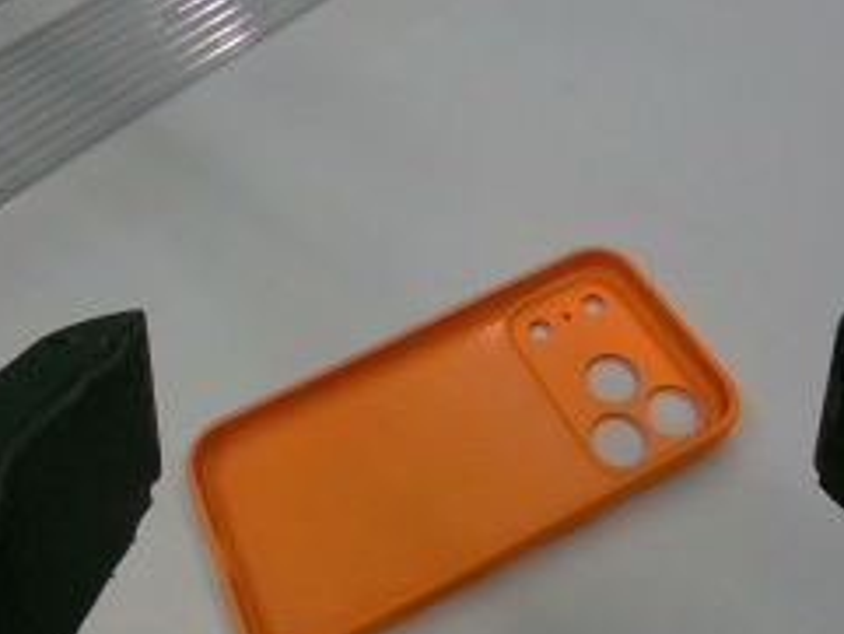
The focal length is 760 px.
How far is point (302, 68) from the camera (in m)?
0.335
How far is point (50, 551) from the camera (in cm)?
6.4
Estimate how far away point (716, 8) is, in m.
0.338
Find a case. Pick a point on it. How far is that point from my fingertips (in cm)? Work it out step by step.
Where the fingertips would meet: pixel (479, 340), depth ≈ 11.2 cm
Case: pixel (467, 446), depth ≈ 22.7 cm
Forward = object depth − fingertip depth = 22.7 − 11.2 = 11.5 cm
Right of the fingertips ≈ 0.6 cm
Down from the fingertips ≈ 3.8 cm
Total distance = √(forward² + right² + down²) = √(11.5² + 0.6² + 3.8²) = 12.1 cm
